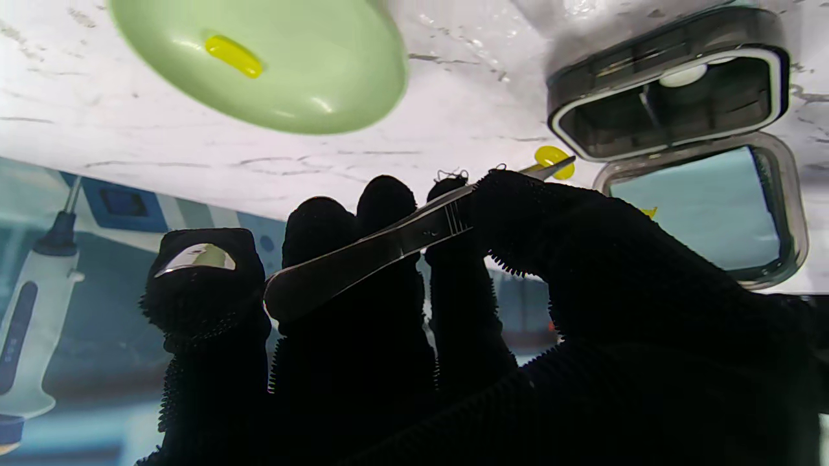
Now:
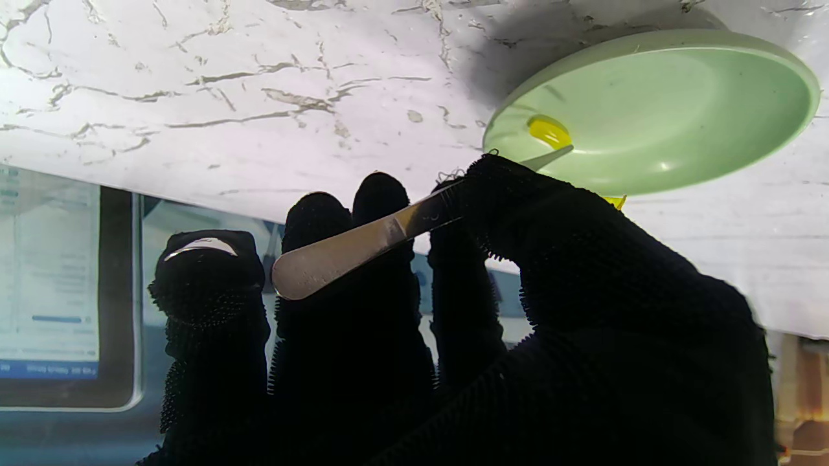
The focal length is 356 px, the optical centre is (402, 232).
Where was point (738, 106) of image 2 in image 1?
[373, 37]
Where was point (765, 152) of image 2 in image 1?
[404, 88]
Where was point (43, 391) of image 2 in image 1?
out of view
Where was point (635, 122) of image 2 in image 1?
[311, 51]
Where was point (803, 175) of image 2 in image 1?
[494, 130]
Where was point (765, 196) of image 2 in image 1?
[480, 151]
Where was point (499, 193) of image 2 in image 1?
on the gripper
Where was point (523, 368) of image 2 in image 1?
on the gripper
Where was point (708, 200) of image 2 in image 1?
[441, 153]
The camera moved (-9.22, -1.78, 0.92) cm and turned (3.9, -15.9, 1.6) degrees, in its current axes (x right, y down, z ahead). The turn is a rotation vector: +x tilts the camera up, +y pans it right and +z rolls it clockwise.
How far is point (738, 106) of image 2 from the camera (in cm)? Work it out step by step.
In image 1: (373, 37)
Lens distortion: small
With the camera's turn undone = (373, 37) rotated by (-3.9, 15.9, -1.6) degrees = (467, 65)
Parallax in x = 467 - 738 = -271 px
Pixels from centre = 467 - 402 = 65 px
Depth = (focal length * move right - pixels from centre * move ahead) / parallax = (356 * (-9.22) - 65 * 0.92) / (-271) = (-3282.32 - 59.8) / (-271) = -3342.12 / (-271) = 12.3 cm
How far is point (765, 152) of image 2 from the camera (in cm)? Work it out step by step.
In image 1: (404, 88)
Lens distortion: too large to triangulate
Estimated depth: about 12.3 cm
